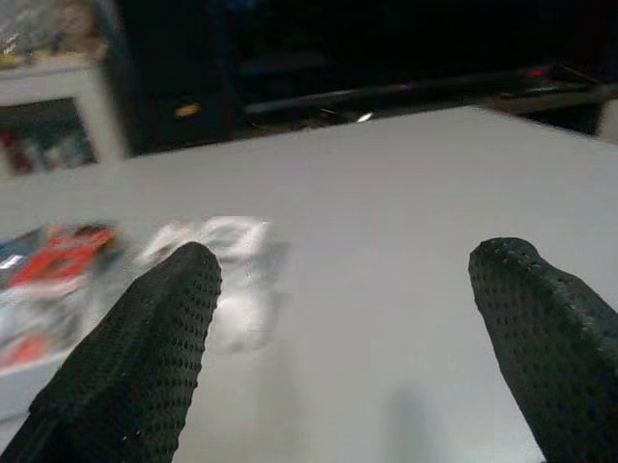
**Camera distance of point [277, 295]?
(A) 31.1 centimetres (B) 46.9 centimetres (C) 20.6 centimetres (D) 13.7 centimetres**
A

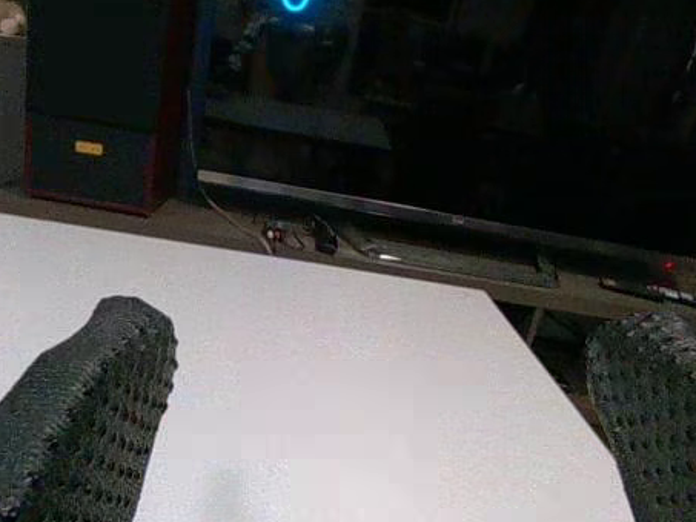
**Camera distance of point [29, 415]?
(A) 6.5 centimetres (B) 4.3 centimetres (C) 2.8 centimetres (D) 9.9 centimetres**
A

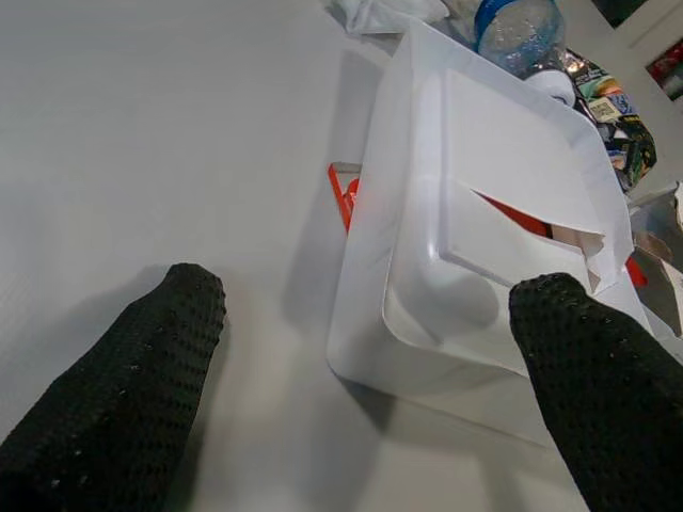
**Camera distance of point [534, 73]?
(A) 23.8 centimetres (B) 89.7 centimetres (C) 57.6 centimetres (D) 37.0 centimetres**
A

